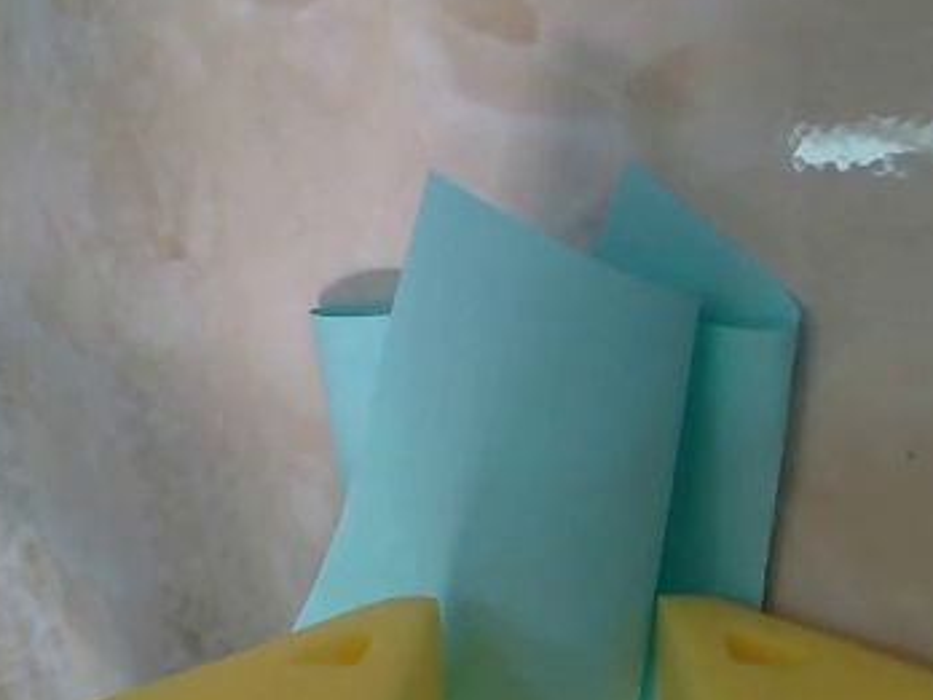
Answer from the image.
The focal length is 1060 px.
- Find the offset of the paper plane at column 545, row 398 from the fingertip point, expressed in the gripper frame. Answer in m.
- left 0.001 meters, up 0.024 meters and forward 0.004 meters
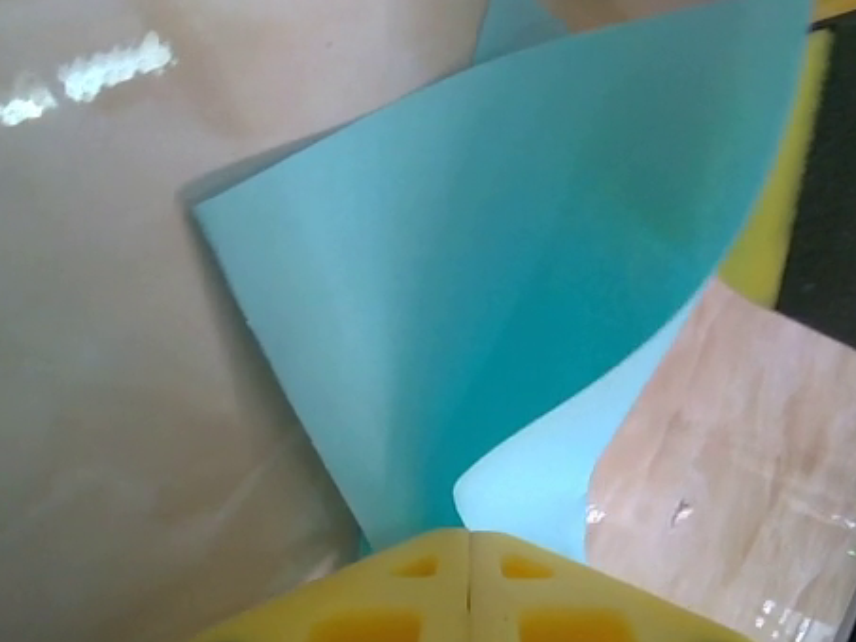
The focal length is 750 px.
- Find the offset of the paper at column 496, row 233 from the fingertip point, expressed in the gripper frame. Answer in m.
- right 0.003 meters, up 0.037 meters and forward 0.022 meters
